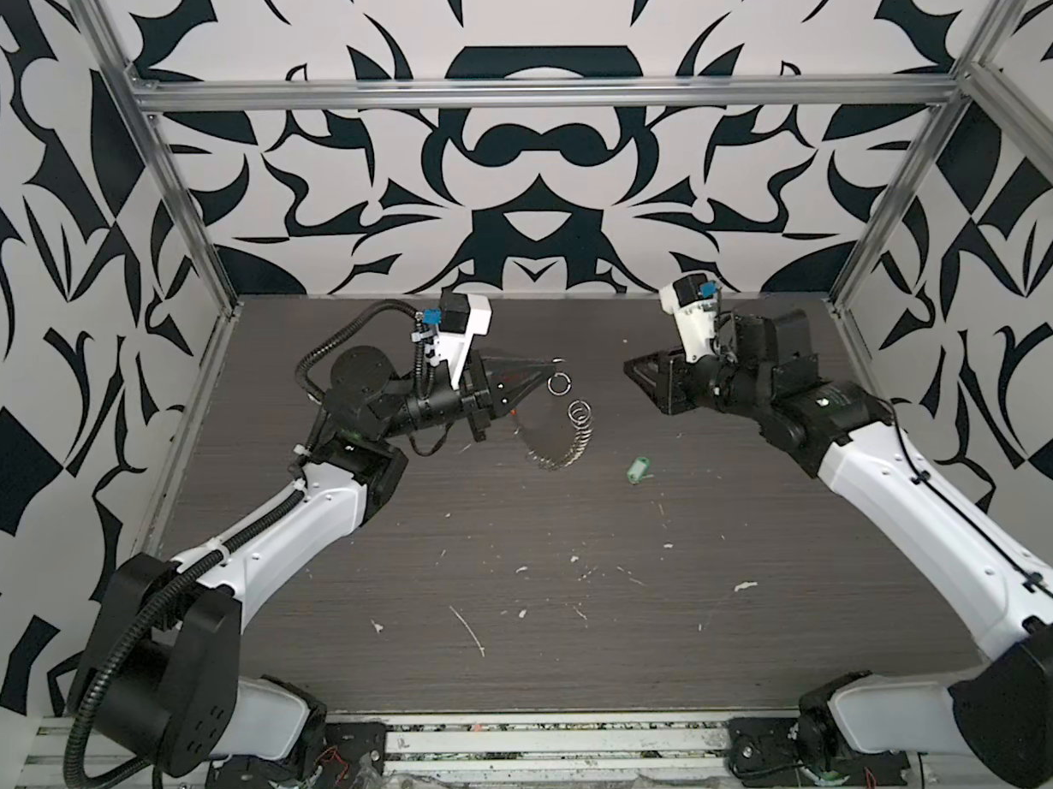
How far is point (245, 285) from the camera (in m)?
1.286
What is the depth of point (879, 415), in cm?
55.5
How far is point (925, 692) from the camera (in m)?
0.535
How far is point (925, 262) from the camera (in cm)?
105.3
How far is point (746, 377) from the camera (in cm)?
64.5
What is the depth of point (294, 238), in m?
1.182
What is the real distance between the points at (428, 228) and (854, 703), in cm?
92.3
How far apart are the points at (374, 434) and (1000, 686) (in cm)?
51.2
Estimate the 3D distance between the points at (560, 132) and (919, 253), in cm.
62.4
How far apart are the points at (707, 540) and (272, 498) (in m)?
0.633
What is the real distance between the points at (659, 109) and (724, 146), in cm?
12.8
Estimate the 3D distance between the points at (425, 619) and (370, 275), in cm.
65.9
